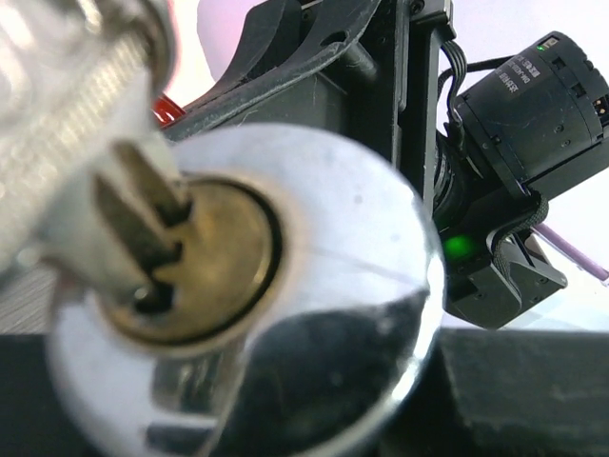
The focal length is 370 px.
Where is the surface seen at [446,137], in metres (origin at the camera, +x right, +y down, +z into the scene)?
(0.068, -0.044, 0.177)

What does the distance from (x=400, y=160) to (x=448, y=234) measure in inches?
4.16

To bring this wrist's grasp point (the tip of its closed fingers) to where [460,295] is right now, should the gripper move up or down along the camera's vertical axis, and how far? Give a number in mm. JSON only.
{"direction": "down", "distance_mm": 20}

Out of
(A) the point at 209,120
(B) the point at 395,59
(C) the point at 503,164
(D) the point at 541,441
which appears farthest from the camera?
(C) the point at 503,164

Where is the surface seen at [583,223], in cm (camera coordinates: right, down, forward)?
(46.4, -1.2, 61.4)

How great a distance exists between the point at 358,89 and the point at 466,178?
0.350 ft

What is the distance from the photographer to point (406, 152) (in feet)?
0.400

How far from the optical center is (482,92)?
0.561ft

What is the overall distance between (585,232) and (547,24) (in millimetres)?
335

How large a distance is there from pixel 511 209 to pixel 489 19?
1.582 ft

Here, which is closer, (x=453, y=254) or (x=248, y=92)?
(x=248, y=92)

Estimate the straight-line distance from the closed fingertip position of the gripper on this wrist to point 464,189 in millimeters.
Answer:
105

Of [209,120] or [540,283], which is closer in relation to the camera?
[209,120]

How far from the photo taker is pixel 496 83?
168mm

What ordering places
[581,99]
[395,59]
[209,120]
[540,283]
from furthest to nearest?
[540,283] → [581,99] → [395,59] → [209,120]

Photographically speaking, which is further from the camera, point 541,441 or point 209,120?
point 209,120

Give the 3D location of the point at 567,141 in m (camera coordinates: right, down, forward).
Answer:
(0.119, -0.040, 0.167)

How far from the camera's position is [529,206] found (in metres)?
0.191

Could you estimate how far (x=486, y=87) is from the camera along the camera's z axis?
0.560ft

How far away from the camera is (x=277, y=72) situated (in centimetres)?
9.3

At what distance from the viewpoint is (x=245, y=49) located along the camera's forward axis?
0.128 meters

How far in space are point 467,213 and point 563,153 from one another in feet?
0.178

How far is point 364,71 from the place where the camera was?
11.0 cm

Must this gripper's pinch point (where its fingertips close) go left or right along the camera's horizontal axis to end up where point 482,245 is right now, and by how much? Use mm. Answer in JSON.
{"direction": "right", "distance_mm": 97}

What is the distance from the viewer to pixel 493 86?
6.64 inches

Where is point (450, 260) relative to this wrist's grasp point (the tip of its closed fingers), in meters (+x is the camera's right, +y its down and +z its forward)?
(0.083, 0.000, 0.056)

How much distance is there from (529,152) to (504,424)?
0.173 metres
